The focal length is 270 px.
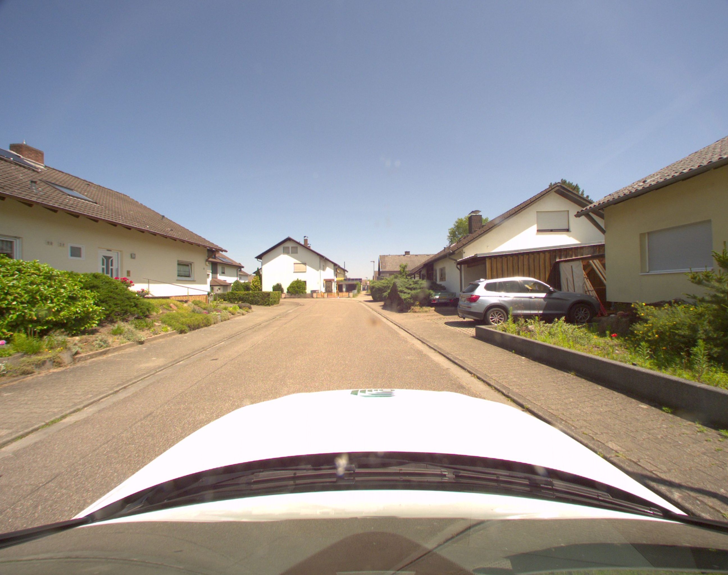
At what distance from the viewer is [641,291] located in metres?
8.16

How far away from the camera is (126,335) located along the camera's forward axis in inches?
297

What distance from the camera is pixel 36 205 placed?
8.22m

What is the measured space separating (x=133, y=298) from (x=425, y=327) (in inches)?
390

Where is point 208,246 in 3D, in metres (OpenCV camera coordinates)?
(-9.78, -2.34, 16.60)

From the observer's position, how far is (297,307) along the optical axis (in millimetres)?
23648

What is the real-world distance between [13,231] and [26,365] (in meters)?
6.53

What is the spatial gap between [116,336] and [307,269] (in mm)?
35931

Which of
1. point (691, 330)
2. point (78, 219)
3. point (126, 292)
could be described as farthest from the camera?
point (78, 219)

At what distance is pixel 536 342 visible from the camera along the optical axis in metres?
5.47

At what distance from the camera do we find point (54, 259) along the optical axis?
31.0 feet

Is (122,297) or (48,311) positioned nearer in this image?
(48,311)

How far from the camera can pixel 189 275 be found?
54.7 feet

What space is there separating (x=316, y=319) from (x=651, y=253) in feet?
41.2

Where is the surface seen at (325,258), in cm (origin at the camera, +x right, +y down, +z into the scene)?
(-717, -448, 4521)

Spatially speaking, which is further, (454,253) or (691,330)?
(454,253)

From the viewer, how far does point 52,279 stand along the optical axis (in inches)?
265

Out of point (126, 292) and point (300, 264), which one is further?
point (300, 264)

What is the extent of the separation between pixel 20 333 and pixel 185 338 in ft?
11.6

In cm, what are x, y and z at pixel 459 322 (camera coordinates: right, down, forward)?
(360, 142, 1080)

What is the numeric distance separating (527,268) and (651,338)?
7886 mm

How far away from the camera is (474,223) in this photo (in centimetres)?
2147

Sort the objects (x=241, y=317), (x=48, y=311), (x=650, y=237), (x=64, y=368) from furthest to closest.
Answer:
(x=241, y=317) > (x=650, y=237) > (x=48, y=311) > (x=64, y=368)
